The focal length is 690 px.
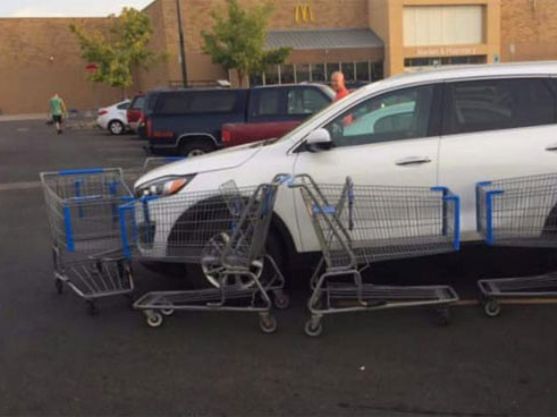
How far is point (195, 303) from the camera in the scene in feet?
18.3

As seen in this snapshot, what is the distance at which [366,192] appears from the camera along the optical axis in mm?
5390

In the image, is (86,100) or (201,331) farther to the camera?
(86,100)

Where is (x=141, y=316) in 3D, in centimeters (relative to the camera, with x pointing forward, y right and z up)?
(569, -112, -89)

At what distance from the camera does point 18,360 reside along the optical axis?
490 cm

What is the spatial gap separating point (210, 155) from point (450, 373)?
2983mm

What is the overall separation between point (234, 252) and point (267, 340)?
28.2 inches

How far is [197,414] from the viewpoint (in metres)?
3.98

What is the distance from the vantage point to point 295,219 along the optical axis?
18.6ft

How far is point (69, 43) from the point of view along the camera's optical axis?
51.9 m

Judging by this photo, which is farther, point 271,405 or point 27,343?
point 27,343

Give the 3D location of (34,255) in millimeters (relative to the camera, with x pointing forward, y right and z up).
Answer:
(7970, -2767, -535)

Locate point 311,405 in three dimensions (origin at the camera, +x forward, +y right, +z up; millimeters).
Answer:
(4015, 194, -1154)

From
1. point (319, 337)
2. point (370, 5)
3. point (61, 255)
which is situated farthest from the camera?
point (370, 5)

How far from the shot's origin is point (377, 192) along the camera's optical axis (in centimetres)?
540

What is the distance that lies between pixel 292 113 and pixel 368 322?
8.62 metres

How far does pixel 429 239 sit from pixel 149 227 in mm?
2184

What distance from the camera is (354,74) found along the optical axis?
45.6m

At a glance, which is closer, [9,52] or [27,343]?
[27,343]

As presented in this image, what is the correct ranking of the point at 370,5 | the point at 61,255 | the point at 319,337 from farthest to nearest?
1. the point at 370,5
2. the point at 61,255
3. the point at 319,337

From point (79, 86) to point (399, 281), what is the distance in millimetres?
50027

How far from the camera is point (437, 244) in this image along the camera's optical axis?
520 centimetres

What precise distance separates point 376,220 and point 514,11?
47.1 m
